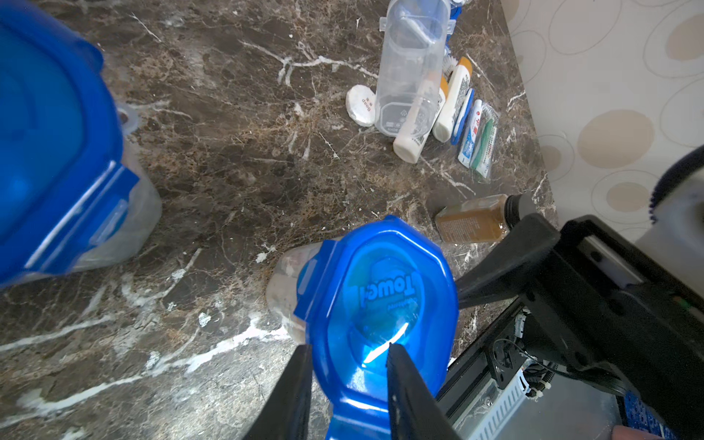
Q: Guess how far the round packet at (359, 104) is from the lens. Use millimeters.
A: 289 millimeters
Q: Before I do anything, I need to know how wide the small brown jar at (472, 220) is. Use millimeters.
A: 51 millimeters
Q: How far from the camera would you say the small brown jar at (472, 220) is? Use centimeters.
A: 29.8 centimeters
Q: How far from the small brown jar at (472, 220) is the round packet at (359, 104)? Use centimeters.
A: 18.7 centimeters
